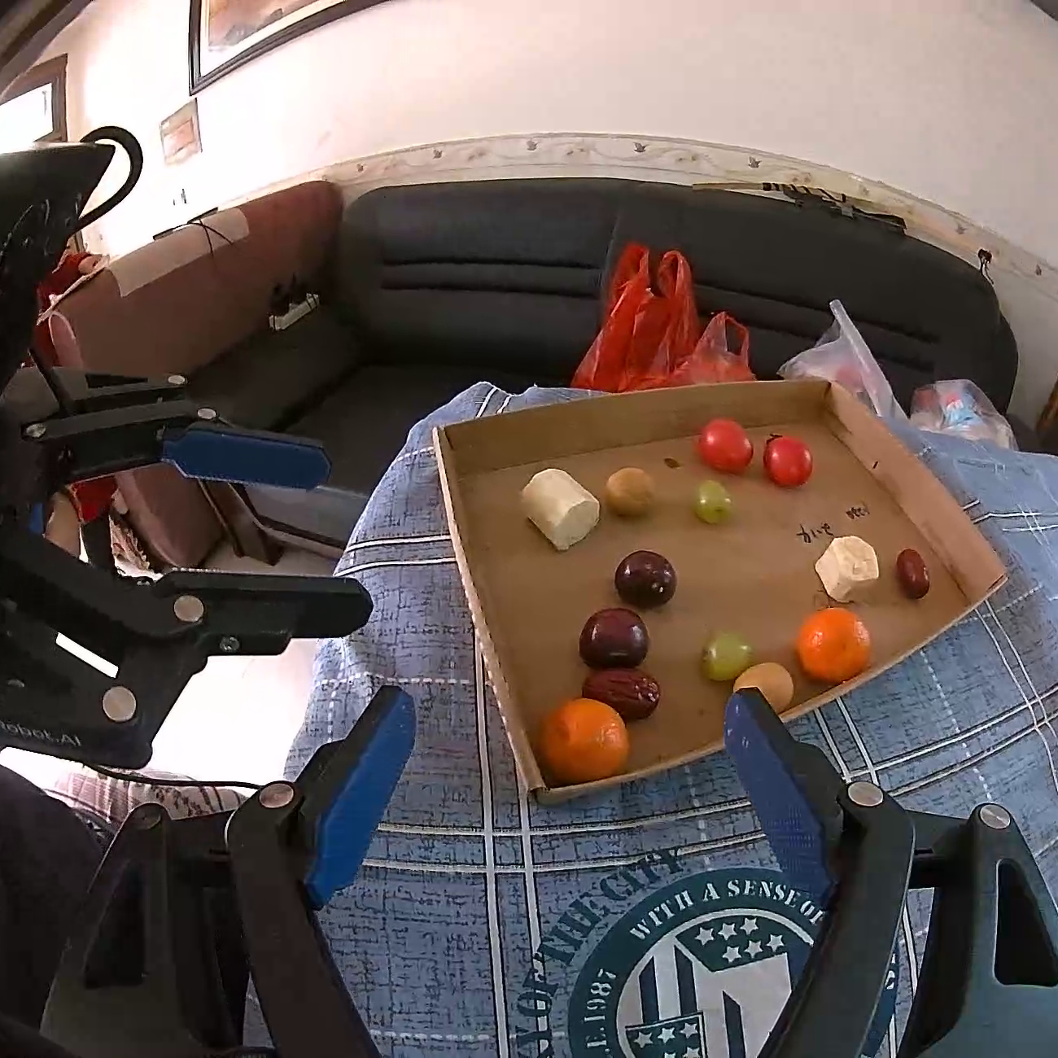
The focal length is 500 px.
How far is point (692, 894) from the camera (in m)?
0.158
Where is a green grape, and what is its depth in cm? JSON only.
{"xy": [727, 652], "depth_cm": 21.2}
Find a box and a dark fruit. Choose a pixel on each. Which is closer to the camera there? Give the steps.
Box: at (745, 574), depth ≈ 25.7 cm
Dark fruit: at (645, 578), depth ≈ 23.0 cm
Compare the depths: 23.0 < 25.7
Closer: dark fruit
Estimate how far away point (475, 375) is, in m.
1.204
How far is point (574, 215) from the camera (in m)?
0.976
